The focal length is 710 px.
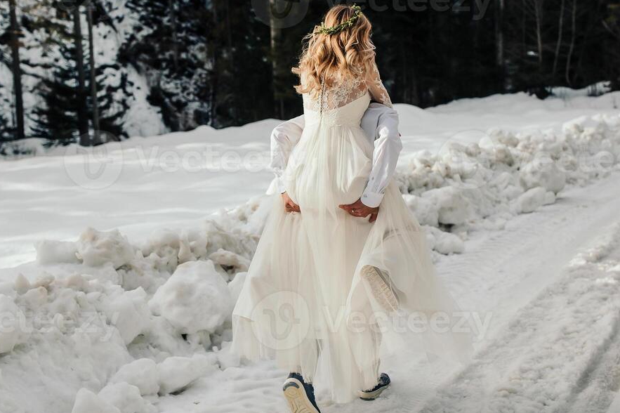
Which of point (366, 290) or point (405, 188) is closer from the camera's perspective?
point (366, 290)

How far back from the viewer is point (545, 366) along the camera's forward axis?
12.8 feet

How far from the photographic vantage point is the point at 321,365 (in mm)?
4222

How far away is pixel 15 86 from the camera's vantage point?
24.3m

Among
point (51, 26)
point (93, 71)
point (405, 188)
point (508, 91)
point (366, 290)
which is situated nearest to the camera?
point (366, 290)

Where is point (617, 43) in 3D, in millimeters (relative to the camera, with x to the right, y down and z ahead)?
(12657, -6686, 28631)

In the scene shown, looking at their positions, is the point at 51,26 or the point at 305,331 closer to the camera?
the point at 305,331

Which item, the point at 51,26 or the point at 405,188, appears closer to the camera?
the point at 405,188

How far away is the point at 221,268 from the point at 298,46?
1340 cm

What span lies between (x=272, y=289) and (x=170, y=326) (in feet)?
3.76

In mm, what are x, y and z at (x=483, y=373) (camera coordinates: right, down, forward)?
(952, 914, 3899)

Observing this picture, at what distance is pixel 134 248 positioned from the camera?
490 cm

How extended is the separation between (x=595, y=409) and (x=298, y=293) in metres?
1.53

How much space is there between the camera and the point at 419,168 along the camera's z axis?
7.66 metres

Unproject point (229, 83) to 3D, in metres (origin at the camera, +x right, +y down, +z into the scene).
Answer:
(-2.77, -4.28, 24.53)

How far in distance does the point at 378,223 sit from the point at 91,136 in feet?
66.7

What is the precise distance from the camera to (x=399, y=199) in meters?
3.55

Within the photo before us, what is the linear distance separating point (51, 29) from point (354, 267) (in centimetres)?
1619

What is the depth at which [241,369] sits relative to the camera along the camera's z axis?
4181mm

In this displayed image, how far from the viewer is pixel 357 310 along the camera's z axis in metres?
3.37

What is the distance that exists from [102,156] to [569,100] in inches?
755

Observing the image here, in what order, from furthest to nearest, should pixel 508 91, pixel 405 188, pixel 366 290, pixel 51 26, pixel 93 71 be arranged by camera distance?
pixel 508 91, pixel 93 71, pixel 51 26, pixel 405 188, pixel 366 290

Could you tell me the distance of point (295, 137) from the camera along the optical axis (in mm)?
3628
